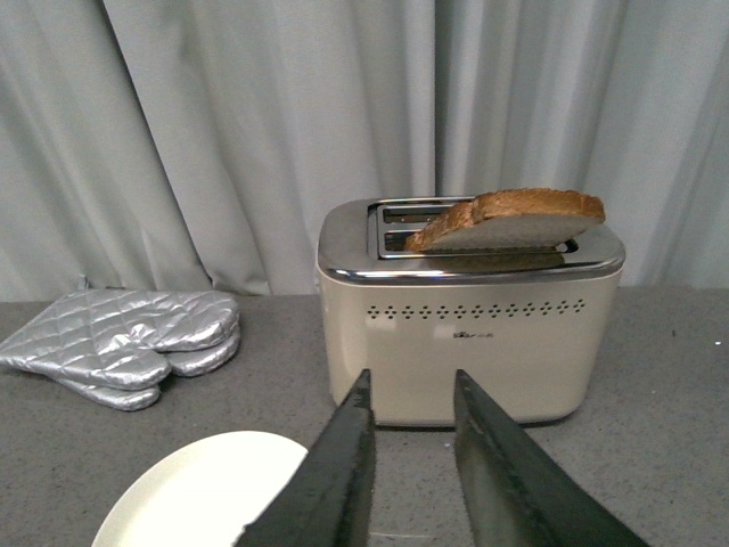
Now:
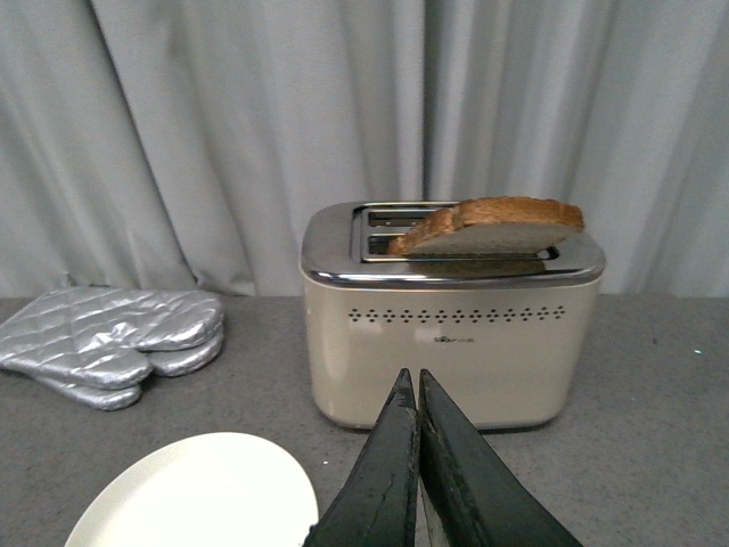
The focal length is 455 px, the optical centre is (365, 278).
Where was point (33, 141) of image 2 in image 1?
[49, 146]
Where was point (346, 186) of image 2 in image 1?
[359, 183]
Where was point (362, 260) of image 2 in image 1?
[380, 257]
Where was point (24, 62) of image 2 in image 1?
[39, 68]
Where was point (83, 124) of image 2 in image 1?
[98, 128]
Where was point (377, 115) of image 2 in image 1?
[388, 112]
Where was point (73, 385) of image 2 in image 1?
[94, 387]
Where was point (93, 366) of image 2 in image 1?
[113, 367]
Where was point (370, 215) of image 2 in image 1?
[385, 212]
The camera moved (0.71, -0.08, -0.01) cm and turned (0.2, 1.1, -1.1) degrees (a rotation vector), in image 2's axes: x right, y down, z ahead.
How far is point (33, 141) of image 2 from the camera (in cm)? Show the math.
Same point in image 1: (49, 146)
Lens distortion: small
With the camera's turn undone = (49, 146) rotated by (-0.2, -1.1, 1.1) degrees = (39, 140)
Disparity in x = 39 − 33 = 6 px, too small to triangulate
Estimated depth ≈ 53.8 cm
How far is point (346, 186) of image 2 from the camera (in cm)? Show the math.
Same point in image 1: (359, 183)
Lens distortion: small
With the camera's turn undone = (359, 183) rotated by (-0.2, -1.1, 1.1) degrees = (352, 184)
Disparity in x = 352 − 346 = 6 px, too small to triangulate
Estimated depth ≈ 55.8 cm
